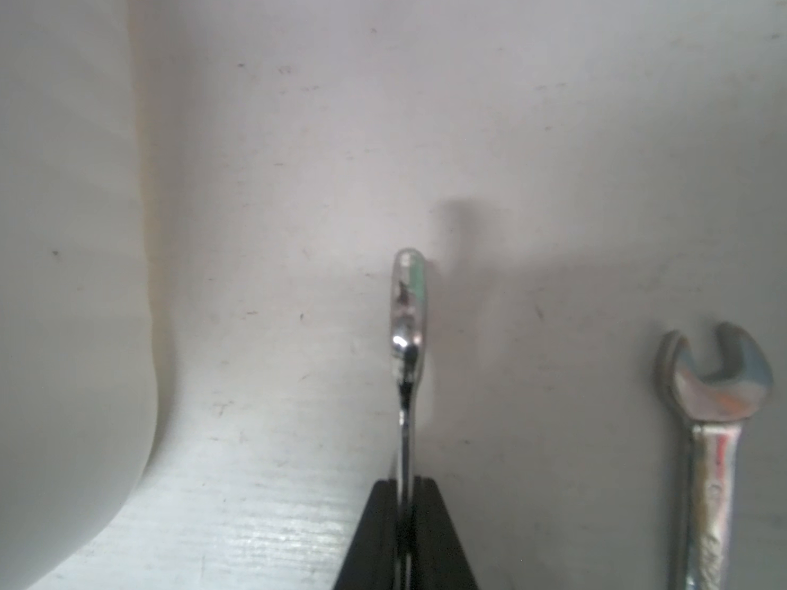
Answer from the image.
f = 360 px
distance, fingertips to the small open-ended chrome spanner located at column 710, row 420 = 7.8 centimeters.
